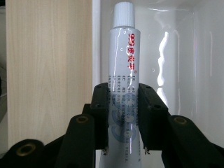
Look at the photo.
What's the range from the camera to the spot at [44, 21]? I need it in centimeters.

26.1

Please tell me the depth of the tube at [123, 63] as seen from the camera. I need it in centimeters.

8.3

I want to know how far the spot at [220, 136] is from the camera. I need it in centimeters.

27.9

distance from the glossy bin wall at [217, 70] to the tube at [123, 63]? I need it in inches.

10.5

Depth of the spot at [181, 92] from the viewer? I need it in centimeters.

27.4

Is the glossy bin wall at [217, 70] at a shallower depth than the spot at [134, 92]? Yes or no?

No.

